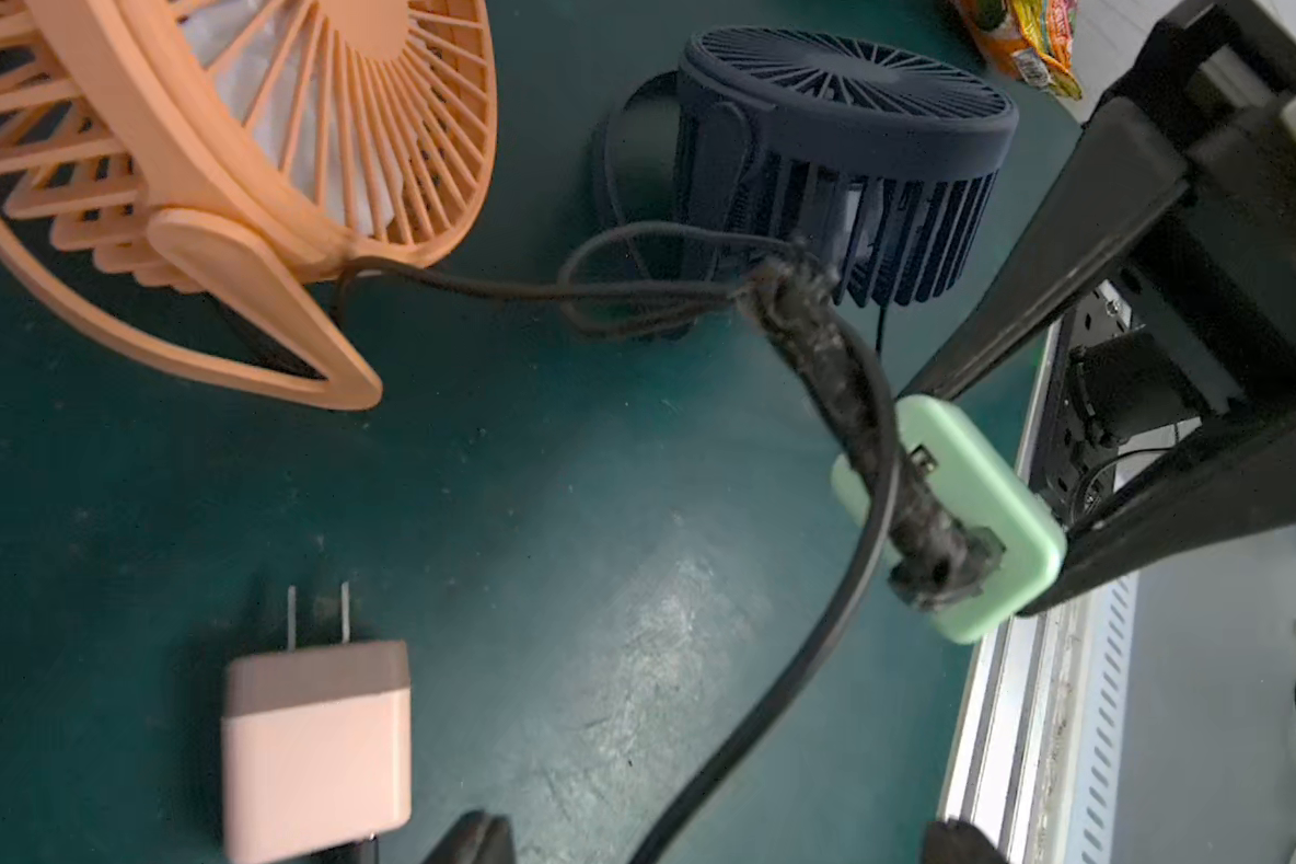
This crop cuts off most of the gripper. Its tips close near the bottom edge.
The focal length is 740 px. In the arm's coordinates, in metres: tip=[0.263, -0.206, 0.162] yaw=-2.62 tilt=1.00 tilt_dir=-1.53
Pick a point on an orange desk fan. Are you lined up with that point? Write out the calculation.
Orange desk fan: pixel (209, 54)
Going straight down, the gripper lands at: (409, 801)
Gap right in the image: about -0.079 m
Gap up in the image: about 0.123 m
Image right, in the arm's axes = (cos(yaw), sin(yaw)) = (cos(-2.62), sin(-2.62)) = (-0.867, -0.498)
Image up, in the arm's axes = (-sin(yaw), cos(yaw)) = (0.498, -0.867)
Move = gap right * image right + gap up * image up = -0.079 * (-0.867, -0.498) + 0.123 * (0.498, -0.867) = (0.130, -0.067) m
Goal = tip + move = (0.263, -0.206) + (0.130, -0.067) = (0.393, -0.273) m
Distance to move = sqrt(0.130^2 + (-0.067)^2) = 0.146 m
Lined up (within 0.02 m)? 0.146 >= 0.02, so no
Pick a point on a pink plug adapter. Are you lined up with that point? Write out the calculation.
Pink plug adapter: pixel (319, 705)
Going straight down, the gripper lands at: (409, 801)
Gap right in the image: about -0.031 m
Gap up in the image: about 0.022 m
Image right, in the arm's axes = (cos(yaw), sin(yaw)) = (cos(-2.62), sin(-2.62)) = (-0.867, -0.498)
Image up, in the arm's axes = (-sin(yaw), cos(yaw)) = (0.498, -0.867)
Move = gap right * image right + gap up * image up = -0.031 * (-0.867, -0.498) + 0.022 * (0.498, -0.867) = (0.038, -0.004) m
Goal = tip + move = (0.263, -0.206) + (0.038, -0.004) = (0.301, -0.210) m
Distance to move = sqrt(0.038^2 + (-0.004)^2) = 0.038 m
Lined up (within 0.02 m)? 0.038 >= 0.02, so no
